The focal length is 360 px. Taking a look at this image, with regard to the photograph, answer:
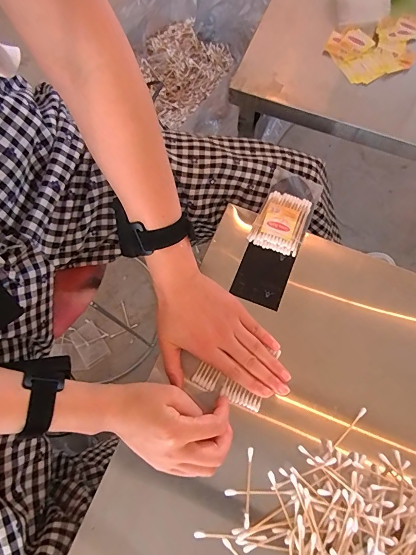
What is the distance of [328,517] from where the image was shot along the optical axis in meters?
0.35

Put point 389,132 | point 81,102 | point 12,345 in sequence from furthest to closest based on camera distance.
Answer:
point 389,132
point 12,345
point 81,102

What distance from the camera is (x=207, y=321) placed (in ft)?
1.27

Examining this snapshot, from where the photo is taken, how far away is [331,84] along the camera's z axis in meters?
0.54

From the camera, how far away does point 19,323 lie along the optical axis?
0.39 m

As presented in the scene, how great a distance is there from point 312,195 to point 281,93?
0.18 m

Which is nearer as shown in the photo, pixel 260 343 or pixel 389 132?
pixel 260 343

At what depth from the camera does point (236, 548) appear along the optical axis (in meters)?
0.35

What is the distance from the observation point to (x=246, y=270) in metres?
0.43

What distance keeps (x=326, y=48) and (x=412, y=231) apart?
0.65 metres

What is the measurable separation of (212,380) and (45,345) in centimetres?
22.1

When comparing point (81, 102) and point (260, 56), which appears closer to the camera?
point (81, 102)

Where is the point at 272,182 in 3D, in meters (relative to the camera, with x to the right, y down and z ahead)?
(0.090, -0.133, 0.497)

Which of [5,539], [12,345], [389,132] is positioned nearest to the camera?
[5,539]

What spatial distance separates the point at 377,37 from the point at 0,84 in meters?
0.55

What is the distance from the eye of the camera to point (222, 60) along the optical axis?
972mm

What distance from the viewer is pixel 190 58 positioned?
1.00m

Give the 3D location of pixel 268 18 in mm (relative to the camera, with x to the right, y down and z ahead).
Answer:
(99, -420, 580)

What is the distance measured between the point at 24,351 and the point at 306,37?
2.041ft

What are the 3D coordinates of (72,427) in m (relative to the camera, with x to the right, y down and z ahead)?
(-0.131, 0.145, 0.345)

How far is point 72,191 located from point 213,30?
81.1 centimetres

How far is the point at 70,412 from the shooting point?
329 mm

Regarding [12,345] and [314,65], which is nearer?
[12,345]
